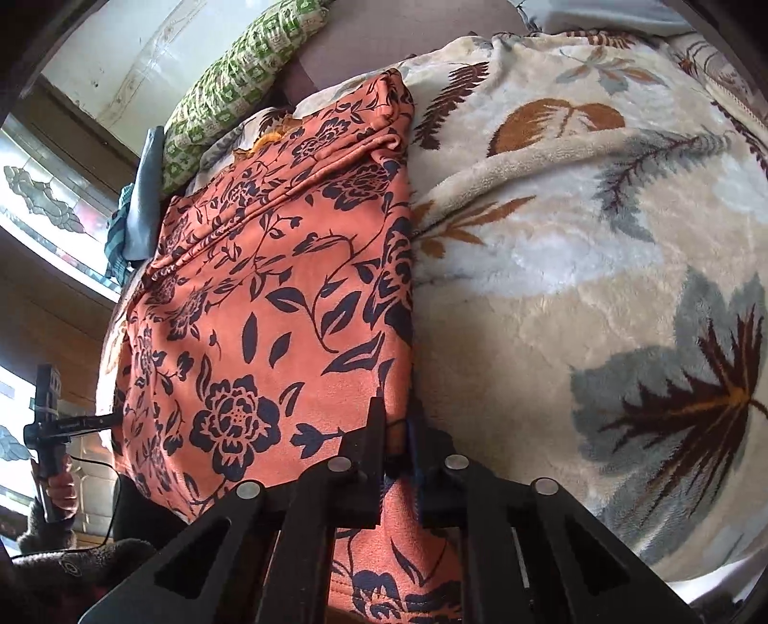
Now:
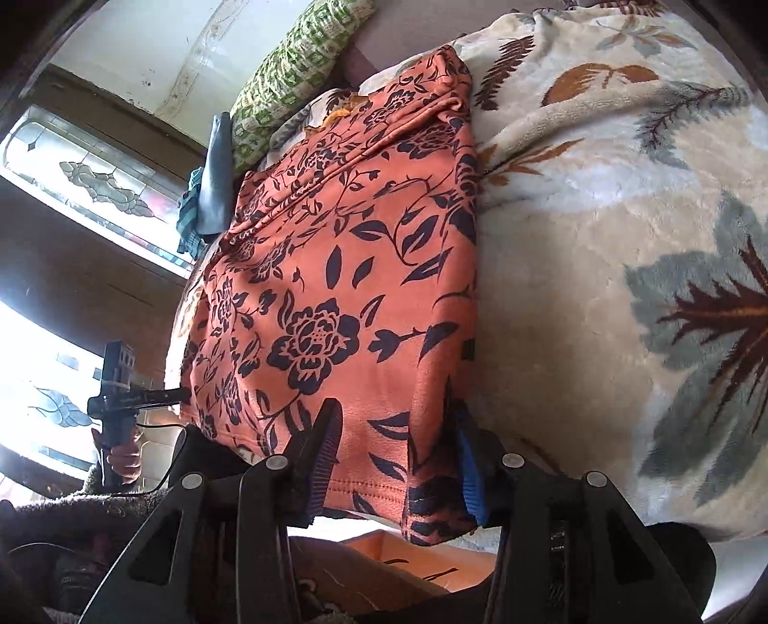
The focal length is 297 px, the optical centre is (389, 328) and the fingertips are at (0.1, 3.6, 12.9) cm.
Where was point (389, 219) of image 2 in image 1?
[308, 287]
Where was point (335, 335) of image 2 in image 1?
[255, 419]
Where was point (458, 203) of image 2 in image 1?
[394, 294]
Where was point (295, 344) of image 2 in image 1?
[216, 422]
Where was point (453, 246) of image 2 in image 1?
[378, 336]
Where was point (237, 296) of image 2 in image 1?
[156, 354]
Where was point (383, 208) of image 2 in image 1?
[302, 272]
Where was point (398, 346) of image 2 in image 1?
[322, 445]
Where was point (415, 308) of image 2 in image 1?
[338, 405]
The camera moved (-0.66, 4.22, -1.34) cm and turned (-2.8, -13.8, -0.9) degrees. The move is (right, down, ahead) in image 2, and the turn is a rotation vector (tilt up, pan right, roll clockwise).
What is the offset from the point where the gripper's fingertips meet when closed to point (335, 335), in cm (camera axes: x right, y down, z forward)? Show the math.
Match in image 1: (255, 419)
Lens distortion: too large to triangulate
Depth ≈ 19.1 cm
Right of the camera = (x - centre x) * depth / focal length = (335 - 389) * 19.1 / 297 = -3.5 cm
Down from the camera = (y - centre y) * depth / focal length = (335 - 328) * 19.1 / 297 = 0.5 cm
From the fingertips = (right, down, depth) - fingertips = (-3.5, 0.5, 19.1) - (0.1, 3.6, 12.9) = (-3.6, -3.1, 6.2) cm
Between the fingers? no
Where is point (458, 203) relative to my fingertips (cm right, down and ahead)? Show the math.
Match in image 1: (394, 294)
Lens distortion: too large to triangulate
Depth ≈ 15.9 cm
Right of the camera ≈ 4.0 cm
Down from the camera ≈ -7.3 cm
From the fingertips = (right, down, depth) - fingertips = (4.0, -7.3, 15.9) - (0.1, 3.6, 12.9) = (3.9, -10.9, 3.0) cm
Between the fingers? no
